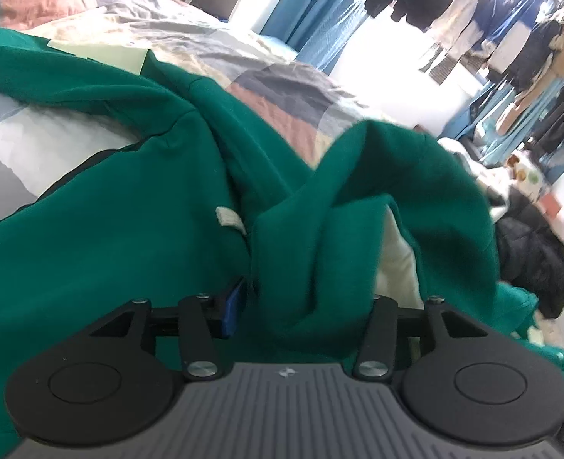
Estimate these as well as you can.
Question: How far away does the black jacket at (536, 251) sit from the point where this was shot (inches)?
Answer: 20.8 in.

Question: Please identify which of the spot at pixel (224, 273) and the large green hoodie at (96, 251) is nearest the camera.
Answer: The large green hoodie at (96, 251).

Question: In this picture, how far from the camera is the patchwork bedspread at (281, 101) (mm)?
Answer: 536 mm.

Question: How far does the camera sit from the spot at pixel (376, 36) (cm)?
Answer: 173.6 cm.

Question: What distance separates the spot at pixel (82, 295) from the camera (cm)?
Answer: 14.2 cm.

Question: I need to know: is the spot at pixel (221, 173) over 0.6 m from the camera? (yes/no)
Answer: No.

